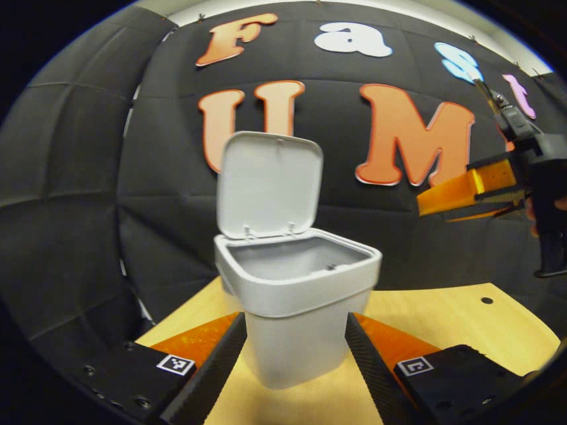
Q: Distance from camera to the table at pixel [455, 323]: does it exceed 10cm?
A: Yes.
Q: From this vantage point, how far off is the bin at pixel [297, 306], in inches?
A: ~8.1in.
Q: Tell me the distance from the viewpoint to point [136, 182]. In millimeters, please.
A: ~595mm.
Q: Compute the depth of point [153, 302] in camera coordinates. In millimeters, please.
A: ~677mm.
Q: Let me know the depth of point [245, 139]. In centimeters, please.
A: ~33.4cm.
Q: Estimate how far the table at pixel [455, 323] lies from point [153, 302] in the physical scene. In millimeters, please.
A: ~1059mm.
